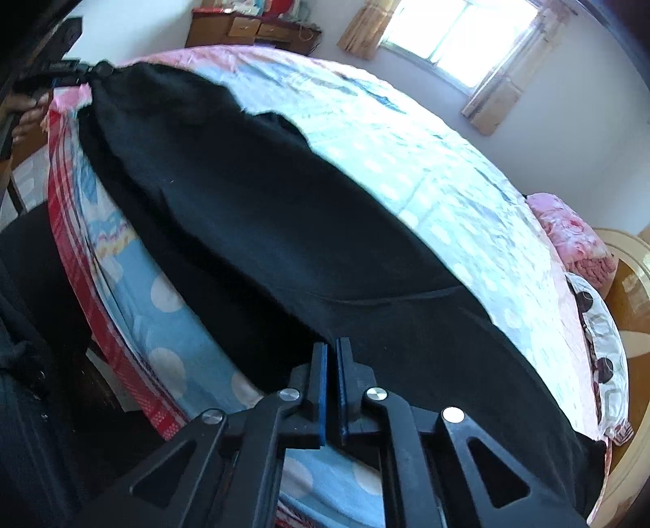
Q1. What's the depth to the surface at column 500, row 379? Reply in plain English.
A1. 162 mm, roughly.

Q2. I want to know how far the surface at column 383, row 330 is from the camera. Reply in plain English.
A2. Somewhere near 159 mm.

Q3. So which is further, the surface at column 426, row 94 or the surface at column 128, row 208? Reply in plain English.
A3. The surface at column 426, row 94 is deeper.

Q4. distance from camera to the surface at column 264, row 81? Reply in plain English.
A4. 395 mm, roughly.

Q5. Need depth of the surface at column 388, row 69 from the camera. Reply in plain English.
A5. It's 1632 mm away.

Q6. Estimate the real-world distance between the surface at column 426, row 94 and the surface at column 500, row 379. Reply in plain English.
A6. Around 2375 mm, point to point.

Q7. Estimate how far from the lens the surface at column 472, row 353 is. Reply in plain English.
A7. It's roughly 168 mm from the lens.

